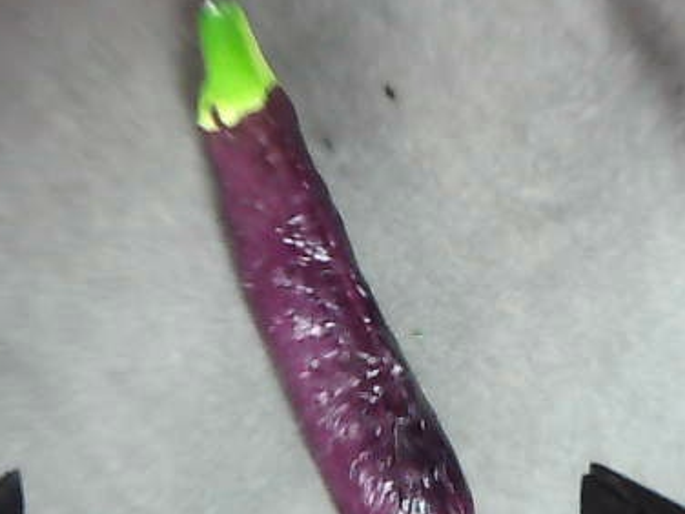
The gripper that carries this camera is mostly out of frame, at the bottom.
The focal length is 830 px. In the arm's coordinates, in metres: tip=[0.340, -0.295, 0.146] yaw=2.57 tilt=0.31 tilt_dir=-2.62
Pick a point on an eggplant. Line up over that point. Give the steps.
Eggplant: at (370, 429)
Where the gripper would land: (245, 381)
Gap right in the image ≈ 0.033 m
Gap up in the image ≈ -0.010 m
Image right, in the arm's axes = (cos(yaw), sin(yaw)) = (cos(2.57), sin(2.57)) = (-0.841, 0.541)
Image up, in the arm's axes = (-sin(yaw), cos(yaw)) = (-0.541, -0.841)
Move = gap right × image right + gap up × image up = 0.033 × (-0.841, 0.541) + (-0.010) × (-0.541, -0.841) = (-0.022, 0.026) m
Target = tip + move = (0.340, -0.295) + (-0.022, 0.026) = (0.318, -0.269) m
Length of the move = √((-0.022)² + 0.026²) = 0.034 m
Already lined up (within 0.02 m)? 0.034 ≥ 0.02, so no
